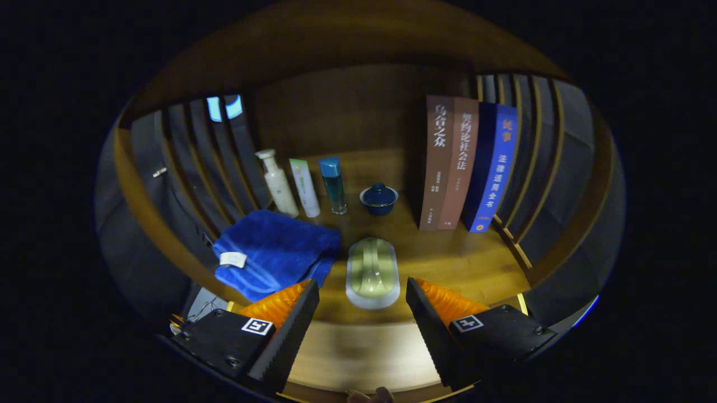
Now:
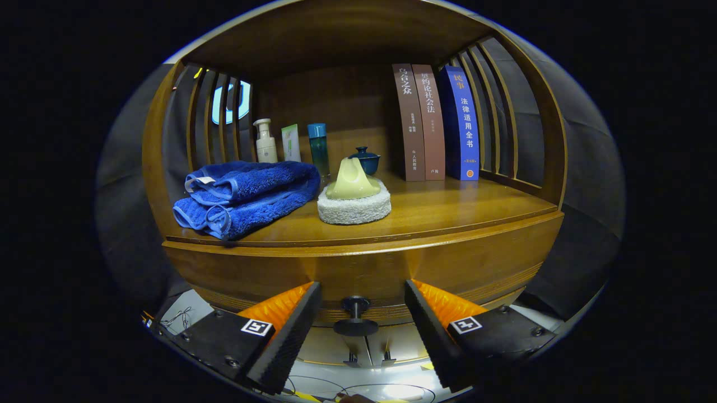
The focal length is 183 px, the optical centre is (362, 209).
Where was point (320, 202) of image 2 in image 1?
[347, 290]
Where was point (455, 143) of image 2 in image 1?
[476, 200]
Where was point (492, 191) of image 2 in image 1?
[487, 264]
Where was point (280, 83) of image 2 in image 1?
[276, 90]
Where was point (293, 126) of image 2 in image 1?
[303, 163]
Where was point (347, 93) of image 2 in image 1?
[361, 105]
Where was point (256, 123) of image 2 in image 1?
[260, 157]
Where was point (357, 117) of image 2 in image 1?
[373, 136]
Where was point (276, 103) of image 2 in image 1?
[277, 117]
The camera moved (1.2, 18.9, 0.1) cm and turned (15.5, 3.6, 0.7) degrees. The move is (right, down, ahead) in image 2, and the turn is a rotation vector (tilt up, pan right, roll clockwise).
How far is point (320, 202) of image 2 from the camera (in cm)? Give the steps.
Match in image 1: (347, 290)
Lens distortion: too large to triangulate
Estimated depth ~ 17.3 cm
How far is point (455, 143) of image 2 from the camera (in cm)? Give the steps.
Match in image 1: (476, 200)
Lens distortion: too large to triangulate
Estimated depth ~ 27.8 cm
